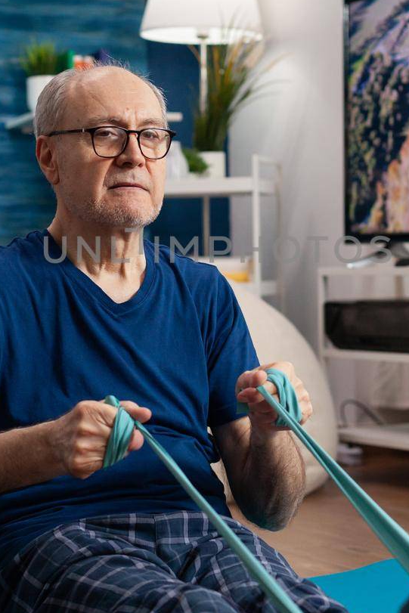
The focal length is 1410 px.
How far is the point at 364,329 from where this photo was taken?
398 centimetres

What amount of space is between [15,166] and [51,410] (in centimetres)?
346

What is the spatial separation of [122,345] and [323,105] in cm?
317

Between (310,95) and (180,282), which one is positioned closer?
(180,282)

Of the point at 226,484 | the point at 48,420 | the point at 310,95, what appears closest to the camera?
the point at 48,420

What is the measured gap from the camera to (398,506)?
3533mm

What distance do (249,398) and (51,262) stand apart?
1.19 ft

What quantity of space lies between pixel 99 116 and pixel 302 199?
3185mm

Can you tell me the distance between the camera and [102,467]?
1578mm

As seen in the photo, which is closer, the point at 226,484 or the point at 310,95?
the point at 226,484

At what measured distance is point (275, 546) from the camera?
296 cm

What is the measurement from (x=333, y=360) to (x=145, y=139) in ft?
10.1

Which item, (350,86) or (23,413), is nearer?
(23,413)

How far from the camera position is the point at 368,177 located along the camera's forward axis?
407 centimetres

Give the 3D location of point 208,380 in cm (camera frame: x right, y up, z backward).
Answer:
(1, -10, -199)

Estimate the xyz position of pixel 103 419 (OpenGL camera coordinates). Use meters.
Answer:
(-0.11, -0.12, -1.55)

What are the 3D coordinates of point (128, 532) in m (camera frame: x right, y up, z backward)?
(-0.10, -0.29, -1.84)

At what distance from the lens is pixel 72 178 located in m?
1.94

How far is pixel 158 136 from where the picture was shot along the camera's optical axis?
195cm

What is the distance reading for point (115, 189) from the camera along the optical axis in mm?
1921

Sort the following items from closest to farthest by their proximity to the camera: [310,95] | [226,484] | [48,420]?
[48,420]
[226,484]
[310,95]

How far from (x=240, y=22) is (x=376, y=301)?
145 cm

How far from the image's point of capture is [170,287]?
2.00m
